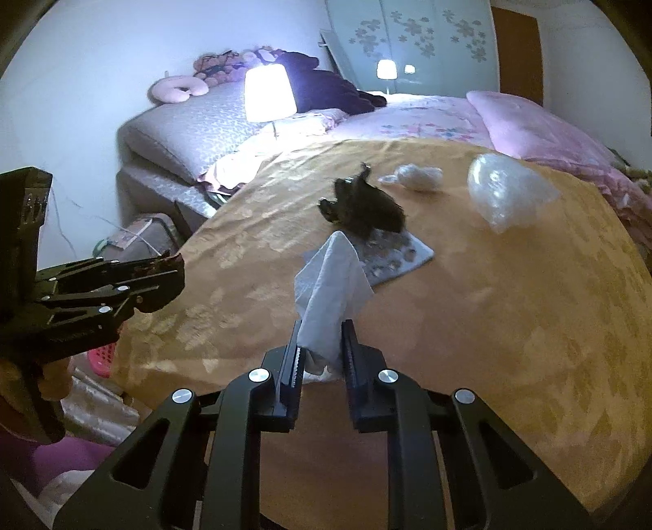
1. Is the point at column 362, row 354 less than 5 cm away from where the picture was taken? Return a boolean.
False
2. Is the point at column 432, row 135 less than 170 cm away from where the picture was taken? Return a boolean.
True
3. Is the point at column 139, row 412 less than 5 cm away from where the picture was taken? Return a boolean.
False
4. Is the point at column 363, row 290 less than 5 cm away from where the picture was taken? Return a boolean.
False
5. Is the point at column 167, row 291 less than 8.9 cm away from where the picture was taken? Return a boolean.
False
